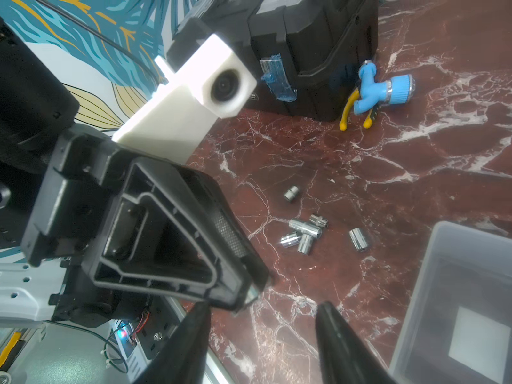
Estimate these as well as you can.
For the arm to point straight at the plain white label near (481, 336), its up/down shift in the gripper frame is 11.6 centimetres down.
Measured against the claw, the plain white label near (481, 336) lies right.
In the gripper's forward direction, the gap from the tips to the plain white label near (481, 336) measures 6.1 centimetres.
